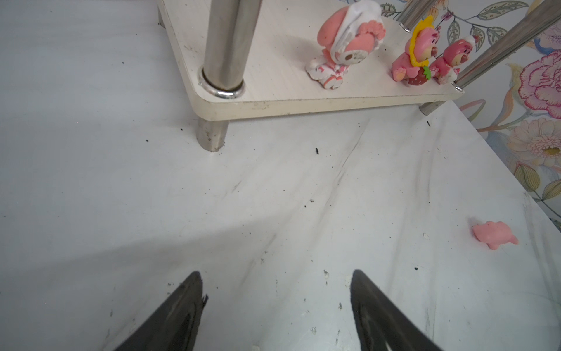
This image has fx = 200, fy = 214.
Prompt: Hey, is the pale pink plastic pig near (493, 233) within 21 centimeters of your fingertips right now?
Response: No

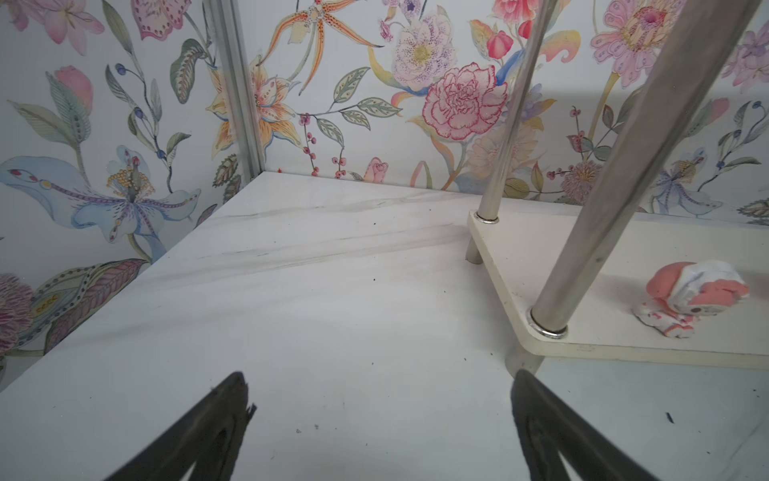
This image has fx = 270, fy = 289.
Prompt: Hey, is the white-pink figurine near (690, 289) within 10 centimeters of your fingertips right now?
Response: No

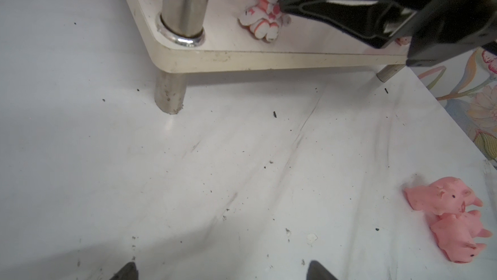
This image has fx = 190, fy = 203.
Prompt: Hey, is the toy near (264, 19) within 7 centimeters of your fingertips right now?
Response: No

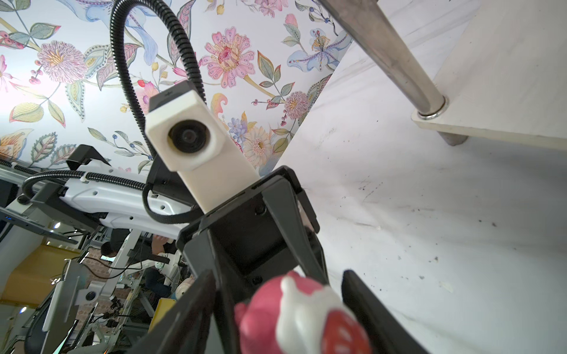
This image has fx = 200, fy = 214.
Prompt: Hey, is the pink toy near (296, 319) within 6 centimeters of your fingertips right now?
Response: Yes

